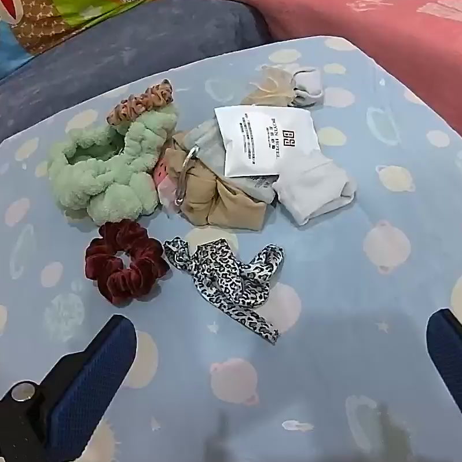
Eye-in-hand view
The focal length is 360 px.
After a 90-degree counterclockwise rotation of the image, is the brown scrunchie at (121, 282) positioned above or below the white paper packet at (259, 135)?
below
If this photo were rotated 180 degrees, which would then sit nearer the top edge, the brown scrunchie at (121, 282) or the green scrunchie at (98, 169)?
the brown scrunchie
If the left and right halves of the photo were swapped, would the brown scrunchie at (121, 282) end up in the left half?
no
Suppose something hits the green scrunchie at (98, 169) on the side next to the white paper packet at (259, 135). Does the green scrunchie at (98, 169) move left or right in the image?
left
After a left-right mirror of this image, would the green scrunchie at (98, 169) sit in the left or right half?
right
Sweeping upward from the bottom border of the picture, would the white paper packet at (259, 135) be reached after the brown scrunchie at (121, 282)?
yes
